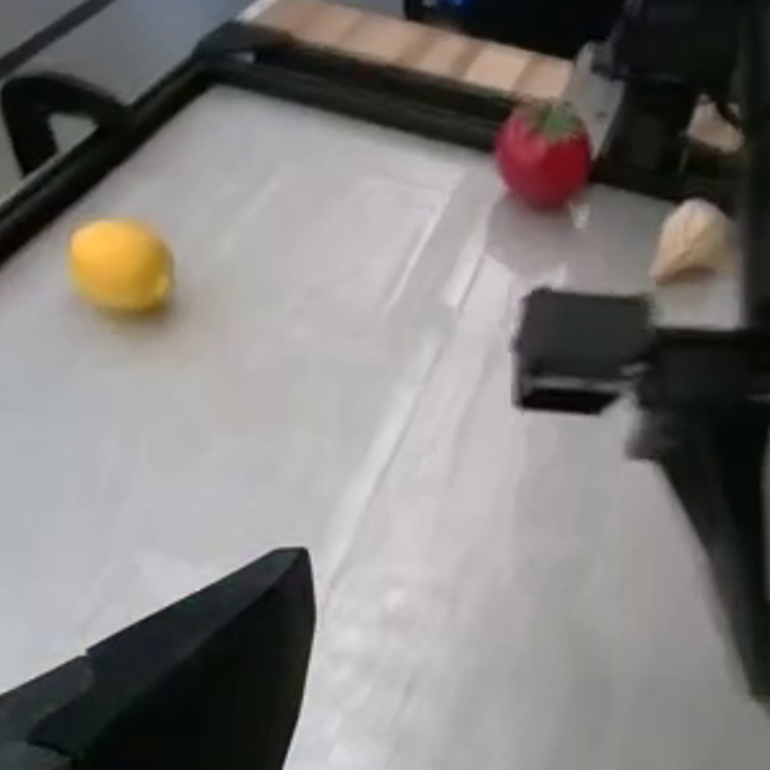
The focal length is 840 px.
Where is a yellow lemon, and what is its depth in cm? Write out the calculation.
Location: (117, 252)
Opposite edges: (71, 265), (172, 265)
Apparent size = 172 - 71 = 101 px
Real size ≈ 5.6 cm
Depth = focal length · real size / apparent size = 840 · 5.6 / 101 = 46.6 cm
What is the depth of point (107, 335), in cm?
49.5
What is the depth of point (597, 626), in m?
0.41
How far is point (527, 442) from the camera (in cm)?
47.8
